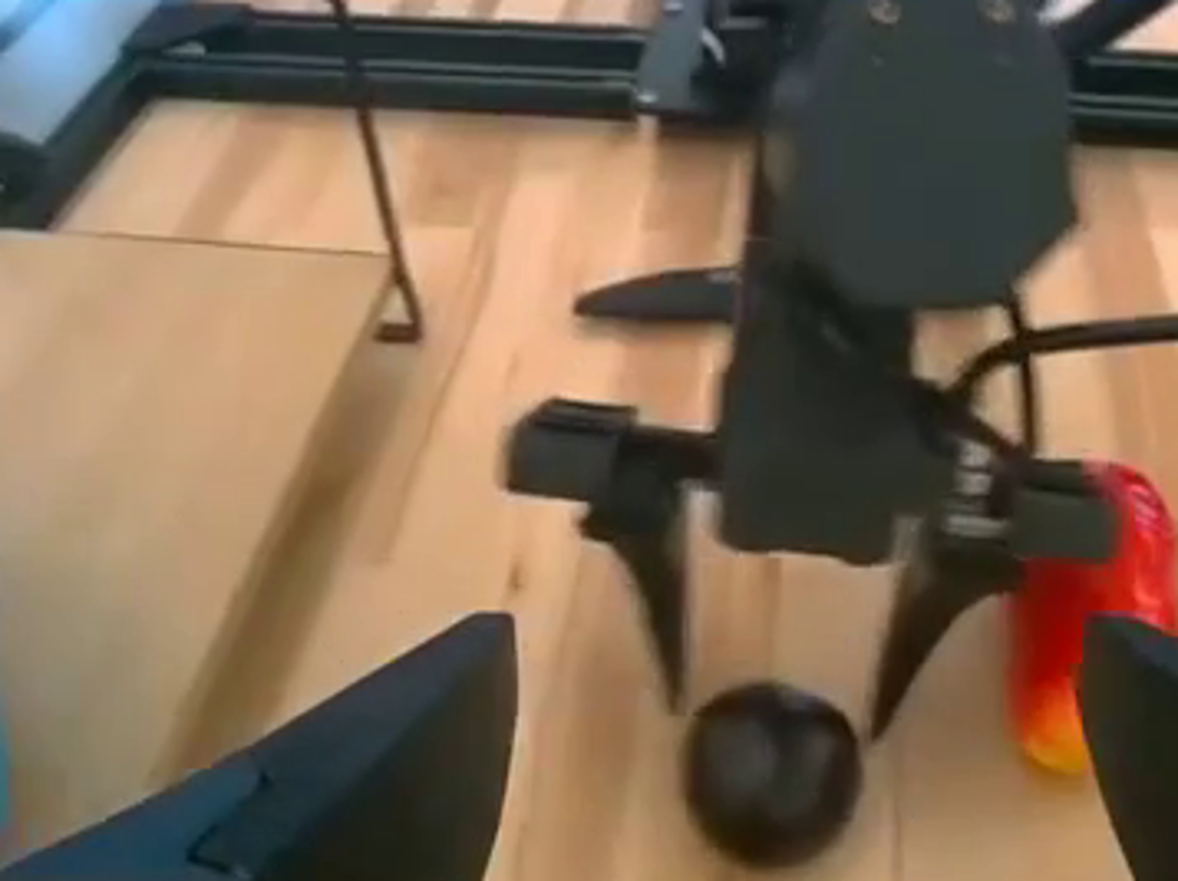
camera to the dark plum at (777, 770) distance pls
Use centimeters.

About 32.0 centimeters.

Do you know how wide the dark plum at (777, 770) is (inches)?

Around 2.1 inches across.

